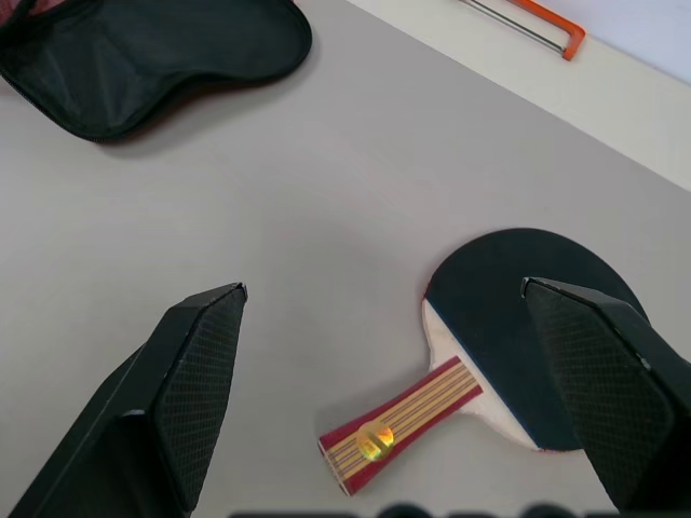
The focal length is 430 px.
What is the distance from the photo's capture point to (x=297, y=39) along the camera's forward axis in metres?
0.413

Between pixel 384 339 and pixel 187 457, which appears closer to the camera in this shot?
pixel 187 457

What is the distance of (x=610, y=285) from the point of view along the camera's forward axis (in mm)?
295

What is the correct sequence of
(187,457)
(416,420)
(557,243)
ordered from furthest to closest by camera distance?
(557,243)
(416,420)
(187,457)

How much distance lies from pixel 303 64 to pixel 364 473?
346 mm

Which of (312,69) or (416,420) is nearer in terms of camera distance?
(416,420)

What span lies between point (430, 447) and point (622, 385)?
0.199 m

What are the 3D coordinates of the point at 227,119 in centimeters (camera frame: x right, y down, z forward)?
(-9.1, -11.2, 35.5)

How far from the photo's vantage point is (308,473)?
22.7 centimetres

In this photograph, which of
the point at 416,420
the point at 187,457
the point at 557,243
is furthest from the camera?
the point at 557,243

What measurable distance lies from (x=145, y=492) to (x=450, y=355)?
21.1 cm

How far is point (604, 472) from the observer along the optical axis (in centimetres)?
7.5

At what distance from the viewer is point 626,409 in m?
0.068

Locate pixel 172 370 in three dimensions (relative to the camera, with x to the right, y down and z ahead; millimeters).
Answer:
(-25, 18, 66)

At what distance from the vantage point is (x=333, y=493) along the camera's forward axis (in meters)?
0.224

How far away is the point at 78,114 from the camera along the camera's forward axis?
0.321 m

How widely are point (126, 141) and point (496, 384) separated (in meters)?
0.308

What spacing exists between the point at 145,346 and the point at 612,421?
79 millimetres

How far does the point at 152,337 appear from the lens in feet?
0.239

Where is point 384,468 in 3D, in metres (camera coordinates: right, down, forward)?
(0.026, 0.118, 0.236)

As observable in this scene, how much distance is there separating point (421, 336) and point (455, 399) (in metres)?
0.057

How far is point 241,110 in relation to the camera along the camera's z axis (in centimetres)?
36.2

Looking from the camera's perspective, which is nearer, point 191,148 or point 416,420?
point 416,420
